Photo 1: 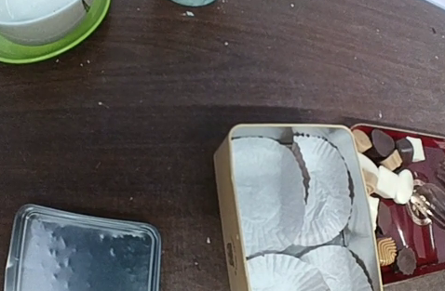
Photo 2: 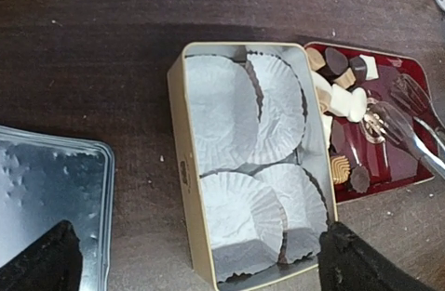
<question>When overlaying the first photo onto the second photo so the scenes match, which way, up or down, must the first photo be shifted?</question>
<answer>up</answer>
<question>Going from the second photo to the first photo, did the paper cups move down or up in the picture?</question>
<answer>down</answer>
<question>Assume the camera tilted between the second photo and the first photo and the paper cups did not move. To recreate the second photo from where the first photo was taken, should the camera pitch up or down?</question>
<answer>down</answer>
